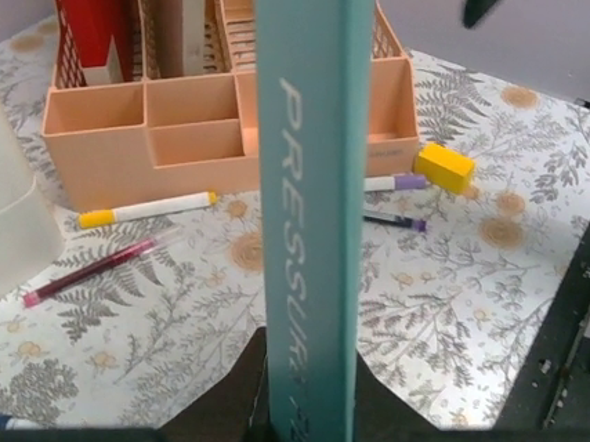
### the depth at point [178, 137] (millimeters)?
Close to 545 mm.

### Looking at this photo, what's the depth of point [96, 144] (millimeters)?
It's about 503 mm away.

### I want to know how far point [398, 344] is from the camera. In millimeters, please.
It's about 450 mm away.

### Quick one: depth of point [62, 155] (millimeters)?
Roughly 505 mm.

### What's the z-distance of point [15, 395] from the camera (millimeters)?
About 425 mm.

